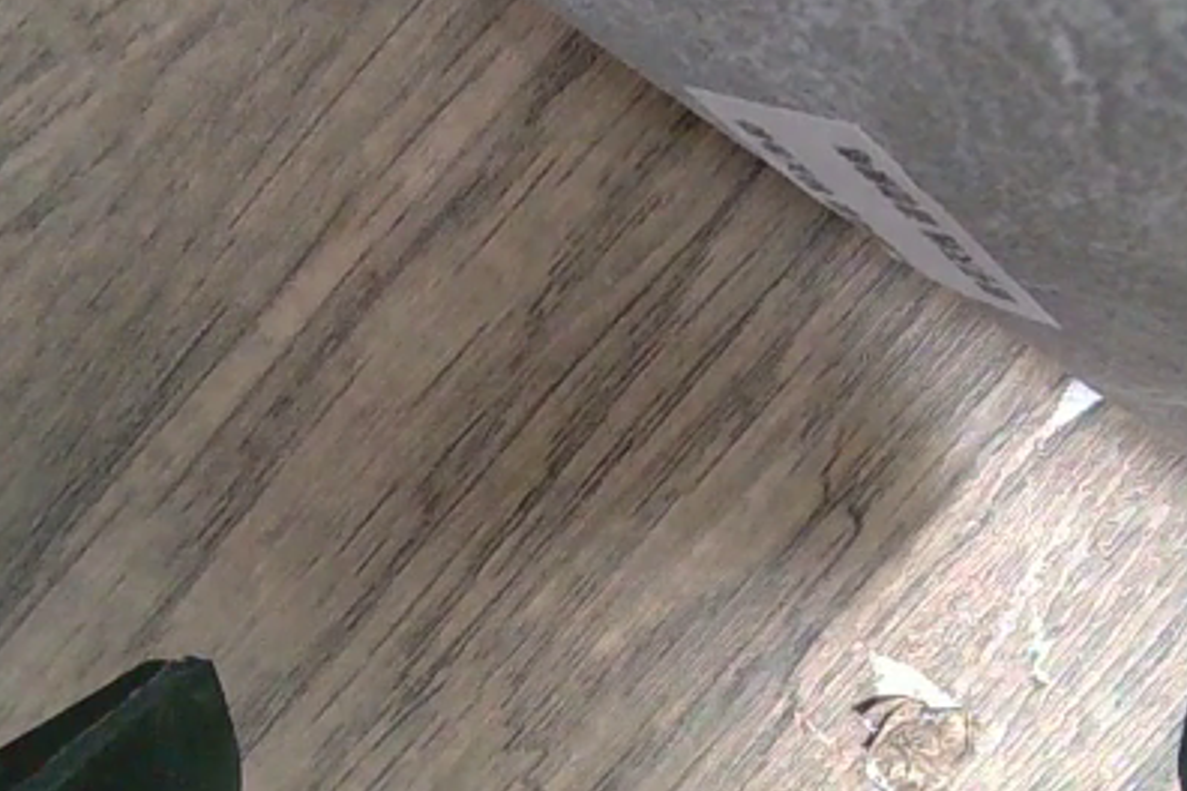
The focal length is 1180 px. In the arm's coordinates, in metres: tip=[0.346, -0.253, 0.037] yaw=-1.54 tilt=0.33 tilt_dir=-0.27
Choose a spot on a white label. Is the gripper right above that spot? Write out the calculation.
White label: pixel (828, 154)
Going straight down, the gripper lands at: (683, 597)
Gap right in the image ~ 0.007 m
Gap up in the image ~ 0.046 m
Image right, in the arm's axes = (cos(yaw), sin(yaw)) = (cos(-1.54), sin(-1.54)) = (0.031, -1.000)
Image up, in the arm's axes = (-sin(yaw), cos(yaw)) = (1.000, 0.031)
Move = gap right * image right + gap up * image up = 0.007 * (0.031, -1.000) + 0.046 * (1.000, 0.031) = (0.046, -0.006) m
Target = tip + move = (0.346, -0.253) + (0.046, -0.006) = (0.392, -0.259) m
Length of the move = sqrt(0.046**2 + (-0.006)**2) = 0.046 m
Lined up (within 0.02 m)? 0.046 >= 0.02, so no
